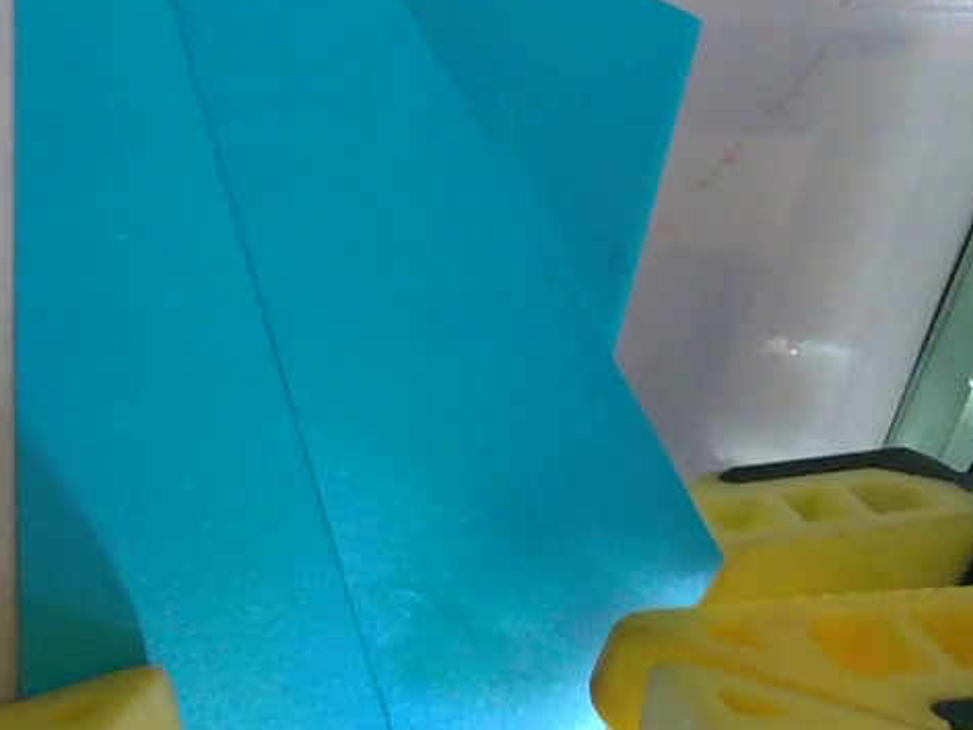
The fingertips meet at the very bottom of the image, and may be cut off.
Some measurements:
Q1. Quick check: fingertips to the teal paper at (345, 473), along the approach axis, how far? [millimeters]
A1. 19

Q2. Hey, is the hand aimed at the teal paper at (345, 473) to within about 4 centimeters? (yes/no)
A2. yes

